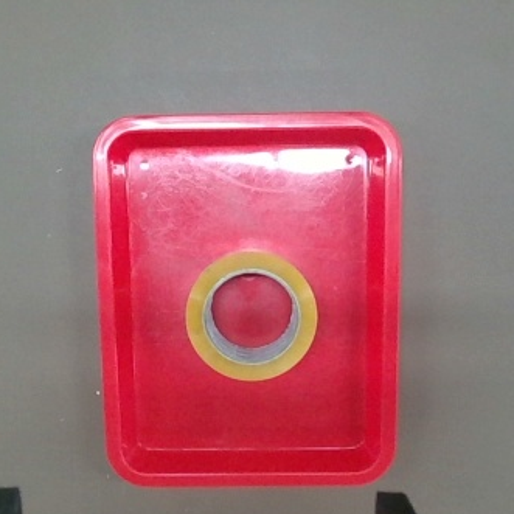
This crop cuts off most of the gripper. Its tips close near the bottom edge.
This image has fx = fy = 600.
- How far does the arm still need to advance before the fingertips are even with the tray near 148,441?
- 400 millimeters.
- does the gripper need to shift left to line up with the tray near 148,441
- Yes.
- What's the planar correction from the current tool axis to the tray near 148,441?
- 78 millimeters to the left; 135 millimeters down.
